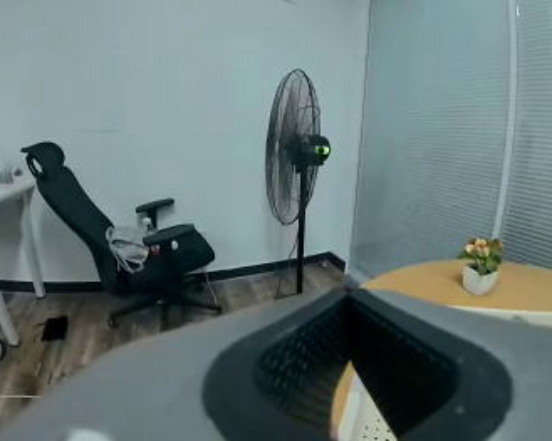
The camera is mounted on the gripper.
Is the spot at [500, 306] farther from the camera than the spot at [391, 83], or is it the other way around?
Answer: spot at [391, 83]
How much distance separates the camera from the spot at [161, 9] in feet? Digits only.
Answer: 4.0
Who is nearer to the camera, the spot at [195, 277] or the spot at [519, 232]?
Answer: spot at [519, 232]
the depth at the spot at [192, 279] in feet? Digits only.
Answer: 5.9
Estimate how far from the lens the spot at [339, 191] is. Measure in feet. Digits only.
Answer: 6.4
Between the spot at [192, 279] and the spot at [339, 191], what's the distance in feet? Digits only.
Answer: 4.1
